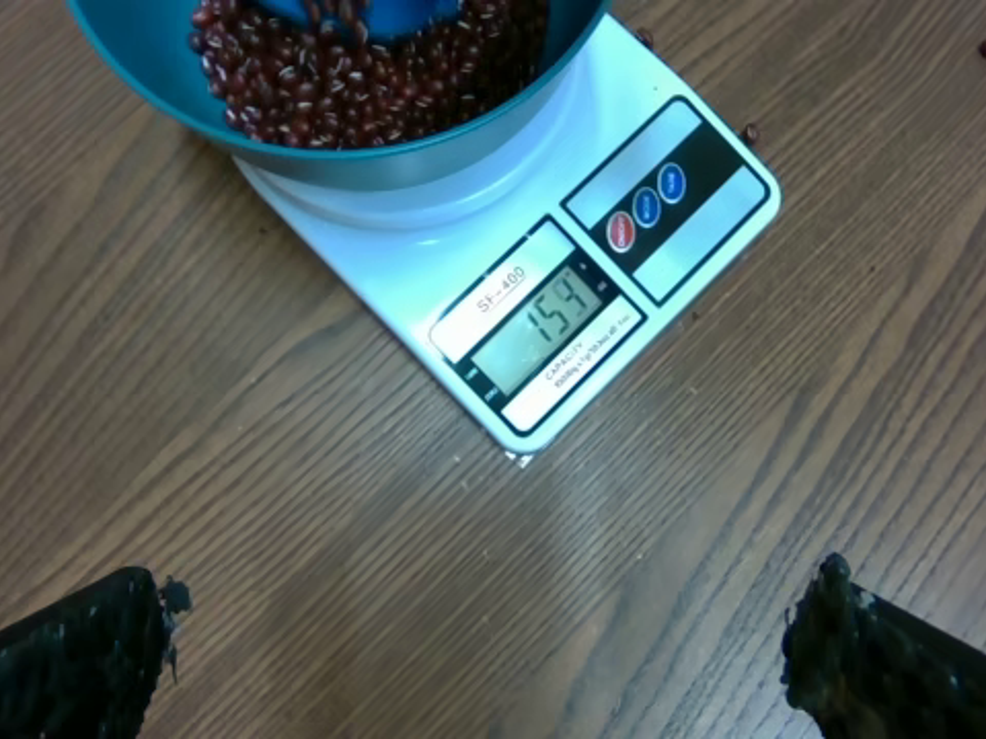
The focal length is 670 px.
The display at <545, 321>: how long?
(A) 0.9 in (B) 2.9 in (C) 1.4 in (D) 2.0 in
D
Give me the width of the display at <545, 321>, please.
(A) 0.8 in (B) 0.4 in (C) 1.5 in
A
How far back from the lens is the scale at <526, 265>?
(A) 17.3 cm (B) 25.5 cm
B
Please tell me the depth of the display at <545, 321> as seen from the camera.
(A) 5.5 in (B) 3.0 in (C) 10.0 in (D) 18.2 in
C
